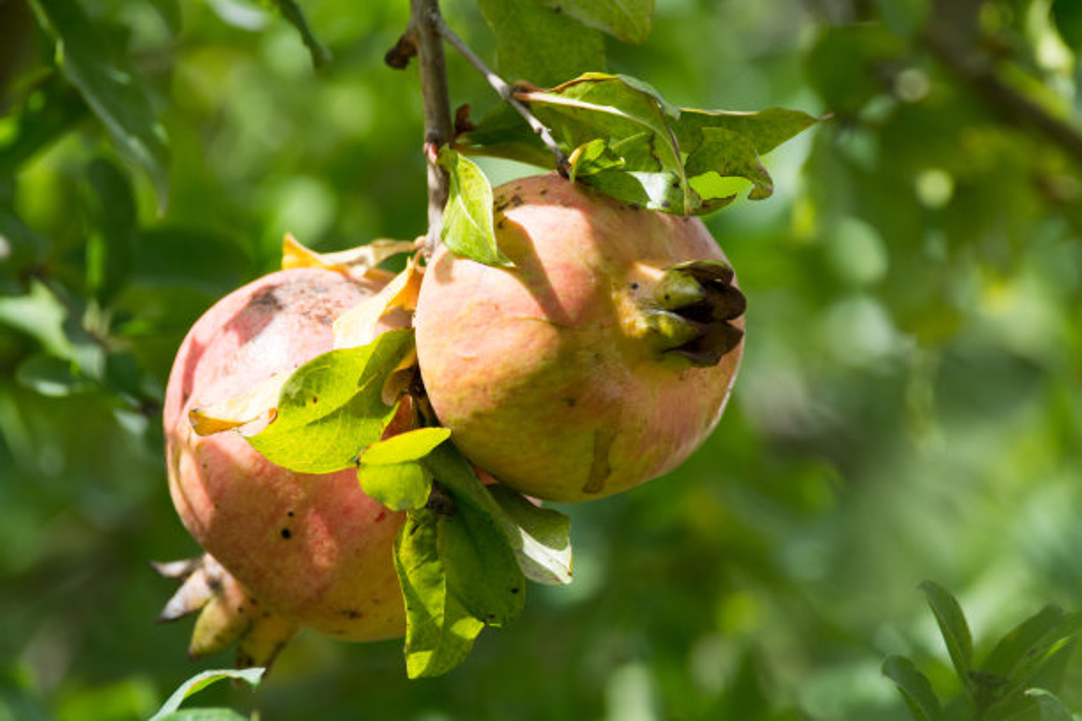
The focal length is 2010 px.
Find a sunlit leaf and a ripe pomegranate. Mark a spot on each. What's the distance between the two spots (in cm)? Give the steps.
Sunlit leaf: at (453, 585), depth ≈ 44.5 cm
Ripe pomegranate: at (264, 499), depth ≈ 46.4 cm
Difference across the image ≈ 4.8 cm
Depth difference = 46.4 − 44.5 = 1.9 cm
Total distance = √(difference across the image² + depth difference²) = √(4.8² + 1.9²) = 5.2 cm
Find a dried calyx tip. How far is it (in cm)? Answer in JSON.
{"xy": [697, 311], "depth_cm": 43.2}
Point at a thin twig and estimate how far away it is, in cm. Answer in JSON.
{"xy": [504, 94], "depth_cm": 46.2}
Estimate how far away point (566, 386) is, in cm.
42.4
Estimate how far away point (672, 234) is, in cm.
44.8
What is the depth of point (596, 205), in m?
0.442
